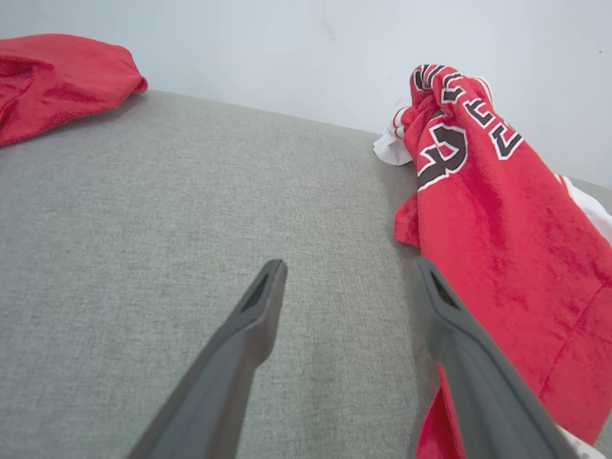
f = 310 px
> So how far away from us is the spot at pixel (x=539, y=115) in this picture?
61.1 cm
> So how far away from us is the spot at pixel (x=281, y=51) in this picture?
49.2 cm
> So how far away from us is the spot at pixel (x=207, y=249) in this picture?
18.1 cm
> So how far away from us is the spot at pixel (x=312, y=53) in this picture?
49.8 cm
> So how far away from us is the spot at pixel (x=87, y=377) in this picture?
13.0 cm
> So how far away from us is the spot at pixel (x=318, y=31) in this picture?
47.7 cm
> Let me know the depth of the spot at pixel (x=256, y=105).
54.4 cm
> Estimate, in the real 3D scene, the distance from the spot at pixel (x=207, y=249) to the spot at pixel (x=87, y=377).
7.6 cm
